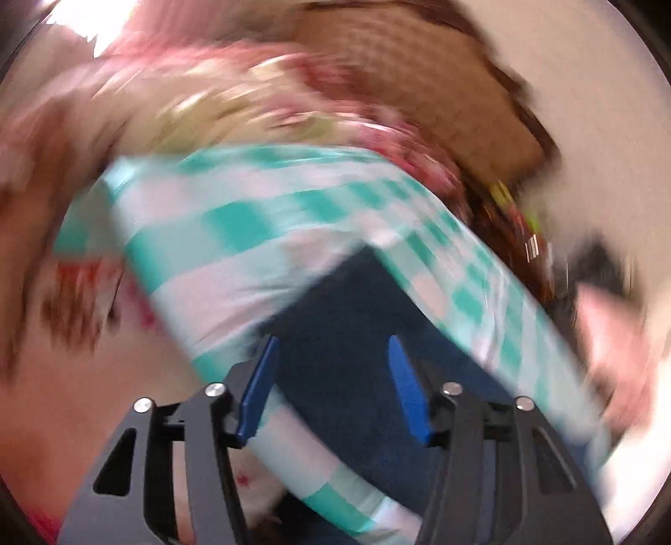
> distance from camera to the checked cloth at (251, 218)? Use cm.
24.1 cm
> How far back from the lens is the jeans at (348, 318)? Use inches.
8.7 in
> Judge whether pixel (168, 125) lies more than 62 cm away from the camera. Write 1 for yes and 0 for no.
0
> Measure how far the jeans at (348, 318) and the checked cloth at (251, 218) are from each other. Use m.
0.134 m
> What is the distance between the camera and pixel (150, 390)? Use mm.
204 mm
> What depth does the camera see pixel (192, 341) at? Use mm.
148 mm
